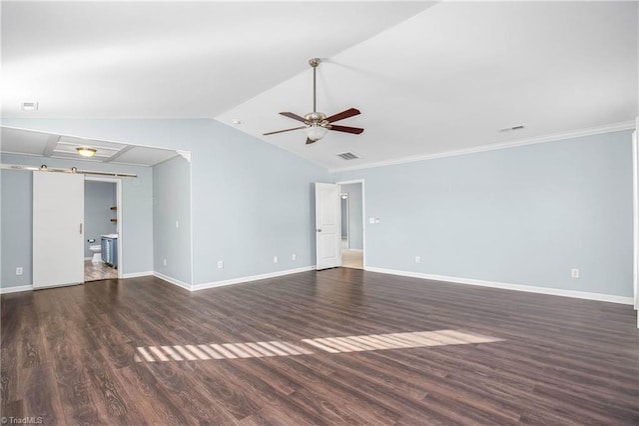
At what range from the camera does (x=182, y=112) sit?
4840 millimetres

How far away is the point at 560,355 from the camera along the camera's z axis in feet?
9.04

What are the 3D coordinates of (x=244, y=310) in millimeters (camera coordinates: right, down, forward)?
(-1055, 1363, 4238)

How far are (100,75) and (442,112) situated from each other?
13.9ft

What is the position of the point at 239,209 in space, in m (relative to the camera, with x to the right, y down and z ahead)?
(-1.61, -0.07, 6.05)

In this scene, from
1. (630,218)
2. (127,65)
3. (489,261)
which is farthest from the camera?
(489,261)

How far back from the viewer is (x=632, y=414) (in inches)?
76.3

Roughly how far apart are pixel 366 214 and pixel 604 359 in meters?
5.01

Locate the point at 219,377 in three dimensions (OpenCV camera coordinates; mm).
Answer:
(-818, 1338, 2467)

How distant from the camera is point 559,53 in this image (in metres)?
3.00

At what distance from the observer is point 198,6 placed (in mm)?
2098

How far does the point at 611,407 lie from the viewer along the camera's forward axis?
6.59 ft

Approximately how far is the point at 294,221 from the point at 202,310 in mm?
3236

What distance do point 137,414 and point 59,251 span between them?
214 inches

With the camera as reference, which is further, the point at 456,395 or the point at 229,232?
the point at 229,232

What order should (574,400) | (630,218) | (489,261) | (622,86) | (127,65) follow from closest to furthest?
(574,400)
(127,65)
(622,86)
(630,218)
(489,261)

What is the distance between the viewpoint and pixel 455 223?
5879 millimetres

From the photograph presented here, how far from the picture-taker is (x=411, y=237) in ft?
21.3

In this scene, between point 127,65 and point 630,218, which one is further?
point 630,218

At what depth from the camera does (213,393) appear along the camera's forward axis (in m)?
2.24

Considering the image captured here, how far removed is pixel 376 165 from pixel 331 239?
6.97ft

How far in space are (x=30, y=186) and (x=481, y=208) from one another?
27.4 feet
